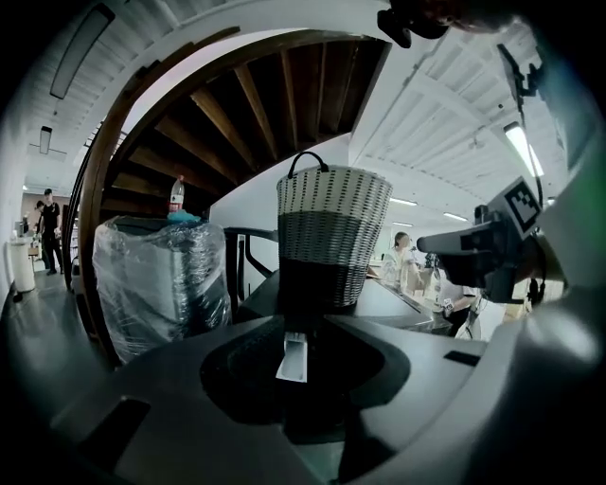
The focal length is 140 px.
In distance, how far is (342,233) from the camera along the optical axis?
404 mm

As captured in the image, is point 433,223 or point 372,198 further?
point 433,223

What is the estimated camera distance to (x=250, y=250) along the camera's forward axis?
4.046ft

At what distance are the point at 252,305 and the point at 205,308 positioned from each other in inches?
14.58

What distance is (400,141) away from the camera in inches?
64.88

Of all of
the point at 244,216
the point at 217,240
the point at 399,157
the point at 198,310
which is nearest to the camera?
the point at 198,310

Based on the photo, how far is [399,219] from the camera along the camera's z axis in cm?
438.6

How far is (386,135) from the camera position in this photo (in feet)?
5.278

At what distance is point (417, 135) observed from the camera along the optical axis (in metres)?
1.409

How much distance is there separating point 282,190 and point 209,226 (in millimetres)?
410

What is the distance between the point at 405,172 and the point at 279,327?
341.3 cm

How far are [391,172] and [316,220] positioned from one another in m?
3.001

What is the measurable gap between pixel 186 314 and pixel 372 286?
0.875m

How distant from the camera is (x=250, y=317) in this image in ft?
1.173

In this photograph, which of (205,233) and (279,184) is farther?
(205,233)

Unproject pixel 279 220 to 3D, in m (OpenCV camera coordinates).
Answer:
(-0.081, -0.083, 0.511)

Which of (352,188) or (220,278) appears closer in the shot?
(352,188)

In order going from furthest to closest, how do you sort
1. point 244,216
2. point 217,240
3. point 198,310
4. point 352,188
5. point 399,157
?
point 399,157
point 244,216
point 217,240
point 198,310
point 352,188

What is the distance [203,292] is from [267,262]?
75.2cm

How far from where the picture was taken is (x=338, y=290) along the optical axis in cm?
42.7

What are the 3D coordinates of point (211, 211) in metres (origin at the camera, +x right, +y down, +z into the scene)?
(-1.249, -0.435, 1.762)

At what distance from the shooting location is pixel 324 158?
1677mm

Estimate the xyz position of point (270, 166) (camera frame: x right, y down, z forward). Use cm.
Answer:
(-40.5, -97.9, 166.9)
